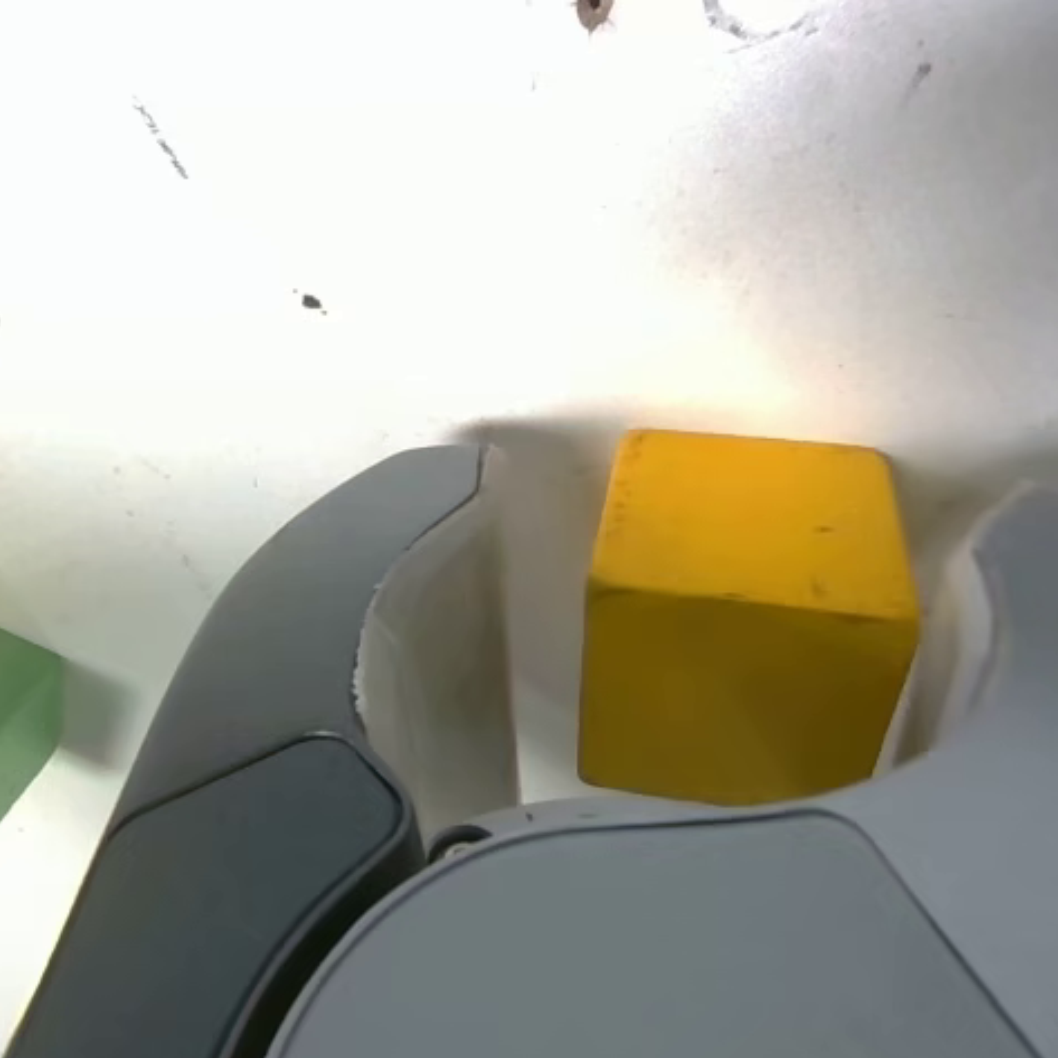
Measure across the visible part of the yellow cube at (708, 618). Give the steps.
Physical size ≈ 3.7 cm
Opposite edges: (588, 609), (918, 635)
Apparent size = sqrt((918 - 588)^2 + (635 - 609)^2) = 331 px
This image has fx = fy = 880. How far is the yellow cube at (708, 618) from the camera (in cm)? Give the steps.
Depth = focal length * physical size / apparent size = 880 * 3.7 / 331 = 9.8 cm
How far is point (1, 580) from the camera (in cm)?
19.9
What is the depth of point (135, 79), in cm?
12.5
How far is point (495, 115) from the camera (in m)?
0.116
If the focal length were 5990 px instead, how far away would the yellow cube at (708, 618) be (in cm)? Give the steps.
Depth = focal length * physical size / apparent size = 5990 * 3.7 / 331 = 67.0 cm
